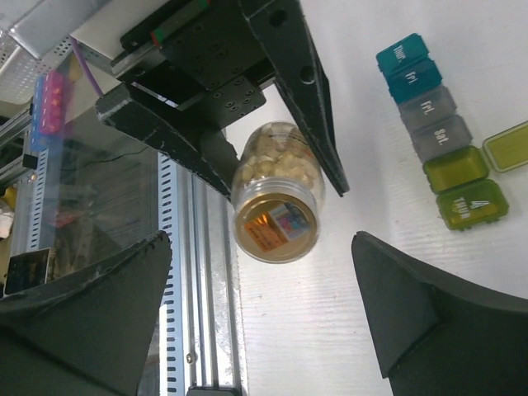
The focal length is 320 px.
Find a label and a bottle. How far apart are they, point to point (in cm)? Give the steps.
Label: pixel (279, 226), depth ≈ 14.3 cm
Bottle: pixel (277, 191), depth ≈ 13.6 cm
Difference in the image plane ≈ 1.5 cm
Depth difference = 14.3 - 13.6 = 0.7 cm
Straight-line distance = sqrt(difference in the image plane^2 + depth difference^2) = sqrt(1.5^2 + 0.7^2) = 1.7 cm
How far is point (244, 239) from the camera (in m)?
0.148
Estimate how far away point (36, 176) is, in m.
0.673
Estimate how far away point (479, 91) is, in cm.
26.4
